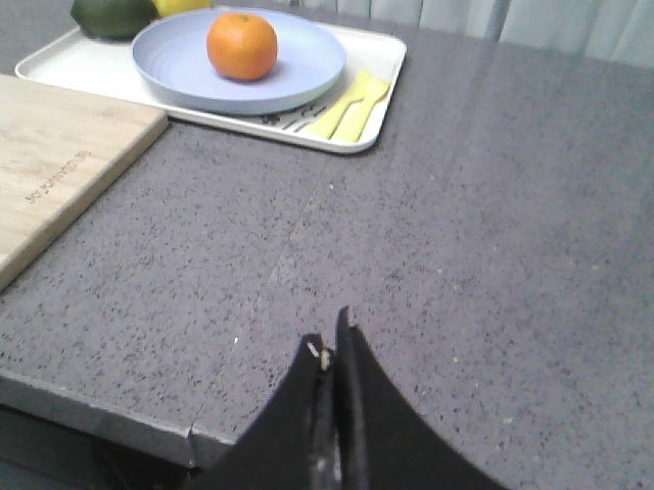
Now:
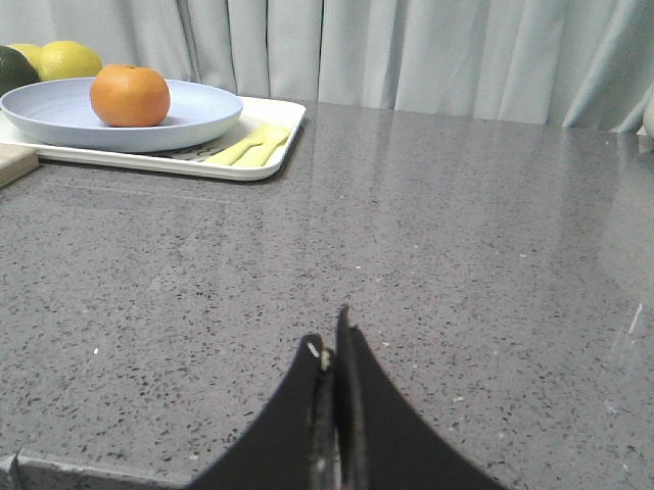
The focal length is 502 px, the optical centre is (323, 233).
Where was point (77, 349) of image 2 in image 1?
[221, 338]
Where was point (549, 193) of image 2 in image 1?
[642, 182]
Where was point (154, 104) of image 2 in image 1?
[264, 58]
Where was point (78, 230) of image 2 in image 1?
[208, 208]
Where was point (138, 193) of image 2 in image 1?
[252, 165]
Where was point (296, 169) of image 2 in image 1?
[392, 137]
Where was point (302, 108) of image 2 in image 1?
[403, 47]
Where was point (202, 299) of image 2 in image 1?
[310, 295]
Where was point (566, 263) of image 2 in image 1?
[636, 281]
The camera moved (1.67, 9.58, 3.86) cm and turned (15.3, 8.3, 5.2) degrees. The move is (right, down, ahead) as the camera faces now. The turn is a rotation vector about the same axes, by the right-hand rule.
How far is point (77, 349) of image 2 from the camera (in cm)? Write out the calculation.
In image 1: (221, 338)
Lens distortion: small
Corrected for the turn = (221, 338) rotated by (-15.3, -8.3, -5.2) degrees = (145, 513)
Disparity in y = 513 - 349 = 164 px
Pixels from centre = 513 - 233 = 280 px
Depth = (focal length × move down - pixels from centre × move ahead) / disparity = (502 × 9.58 - 280 × 3.86) / 164 = (4809.16 - 1080.8) / 164 = 3728.36 / 164 = 22.7 cm
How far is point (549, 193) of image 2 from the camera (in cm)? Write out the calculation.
In image 1: (642, 182)
Lens distortion: small
Corrected for the turn = (642, 182) rotated by (-15.3, -8.3, -5.2) degrees = (549, 292)
Disparity in y = 292 - 193 = 99 px
Pixels from centre = 292 - 233 = 59 px
Depth = (focal length × move down - pixels from centre × move ahead) / disparity = (502 × 9.58 - 59 × 3.86) / 99 = (4809.16 - 227.74) / 99 = 4581.42 / 99 = 46.3 cm
